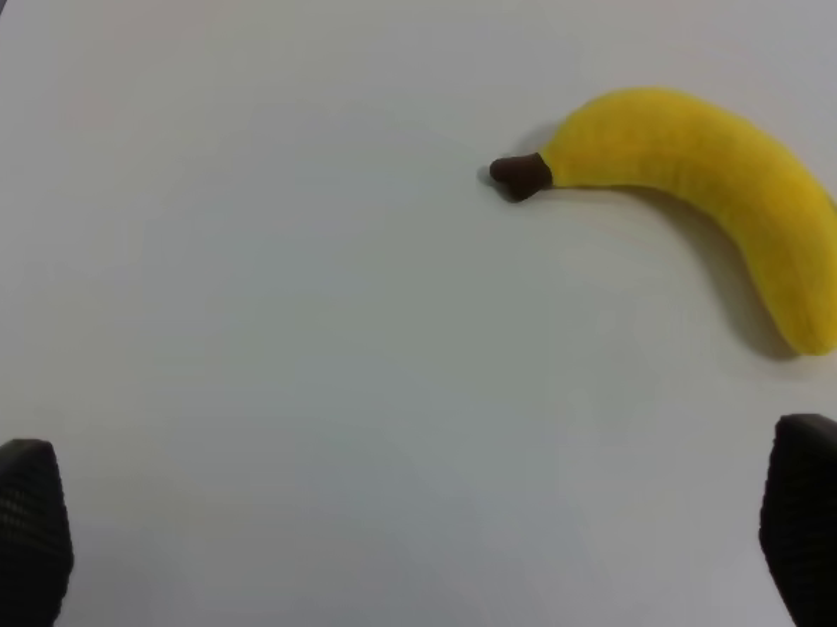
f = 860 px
the banana at x=665, y=140 left/right of gripper: right
fingers to the banana at x=665, y=140 forward along the approach axis: 0.32 m
